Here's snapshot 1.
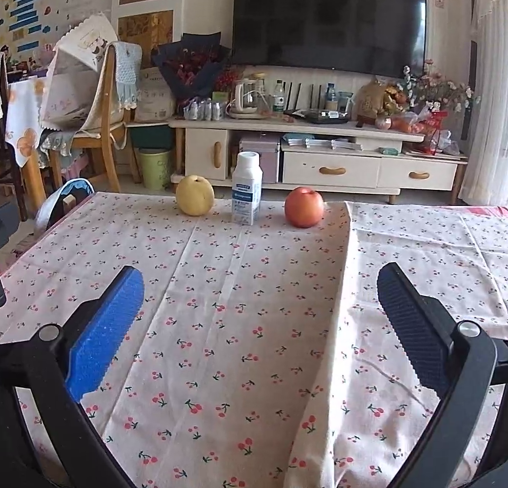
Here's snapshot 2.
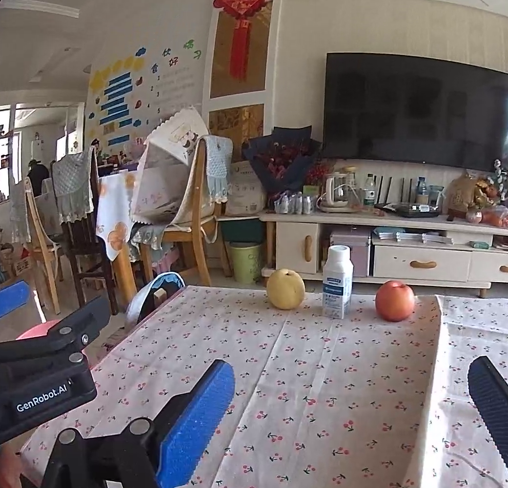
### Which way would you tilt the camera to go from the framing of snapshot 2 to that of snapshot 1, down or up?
down

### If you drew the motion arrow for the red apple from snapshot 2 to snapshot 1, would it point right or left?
left

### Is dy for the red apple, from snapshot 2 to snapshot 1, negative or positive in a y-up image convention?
positive

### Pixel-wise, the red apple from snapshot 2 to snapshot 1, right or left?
left

